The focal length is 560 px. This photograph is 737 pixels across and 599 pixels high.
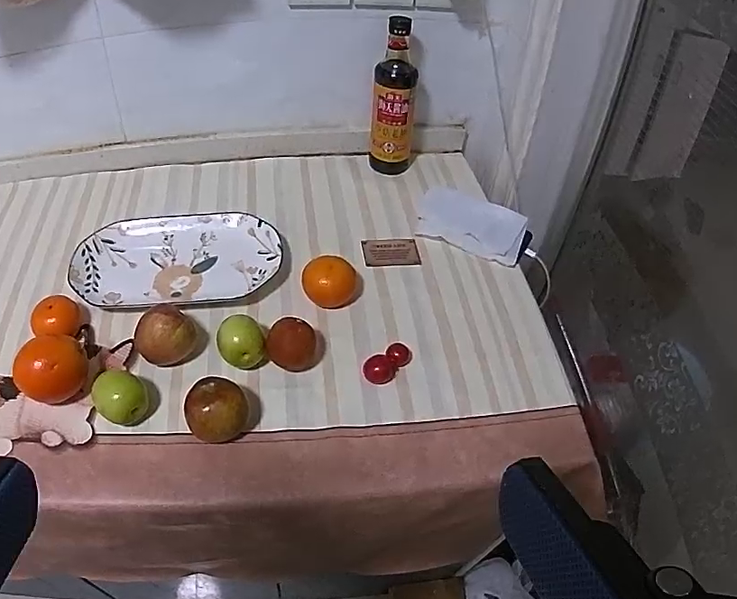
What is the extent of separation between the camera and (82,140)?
78.2cm

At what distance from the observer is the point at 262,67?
2.490 feet

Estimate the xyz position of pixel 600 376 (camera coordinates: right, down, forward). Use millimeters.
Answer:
(353, 113, 786)

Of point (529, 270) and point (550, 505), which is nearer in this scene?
point (550, 505)

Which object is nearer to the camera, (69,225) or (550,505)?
(550,505)

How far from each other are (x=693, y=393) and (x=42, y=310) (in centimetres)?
77.6

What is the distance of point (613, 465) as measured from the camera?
0.739 meters

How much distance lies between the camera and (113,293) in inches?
25.43

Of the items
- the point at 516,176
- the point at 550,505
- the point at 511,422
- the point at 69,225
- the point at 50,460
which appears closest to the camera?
the point at 550,505

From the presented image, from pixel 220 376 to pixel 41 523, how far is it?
0.260m

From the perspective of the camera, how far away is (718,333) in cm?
54.0

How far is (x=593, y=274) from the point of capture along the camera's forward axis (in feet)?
2.622

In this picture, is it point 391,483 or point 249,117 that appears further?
point 249,117

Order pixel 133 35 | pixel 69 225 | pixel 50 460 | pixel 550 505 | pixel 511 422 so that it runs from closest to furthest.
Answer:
pixel 550 505 < pixel 50 460 < pixel 511 422 < pixel 133 35 < pixel 69 225

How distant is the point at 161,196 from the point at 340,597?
3.070 ft

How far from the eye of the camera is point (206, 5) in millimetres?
665

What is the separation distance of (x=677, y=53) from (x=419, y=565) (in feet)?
2.322

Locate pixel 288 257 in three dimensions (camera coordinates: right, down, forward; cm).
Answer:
(-10.4, -5.5, 72.3)

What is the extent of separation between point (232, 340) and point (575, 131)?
0.566m

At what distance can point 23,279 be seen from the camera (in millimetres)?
655

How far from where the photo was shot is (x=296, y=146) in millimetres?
864

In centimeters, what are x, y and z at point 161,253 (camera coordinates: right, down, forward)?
(-27.0, -6.1, 69.6)

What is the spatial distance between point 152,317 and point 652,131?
2.106 ft
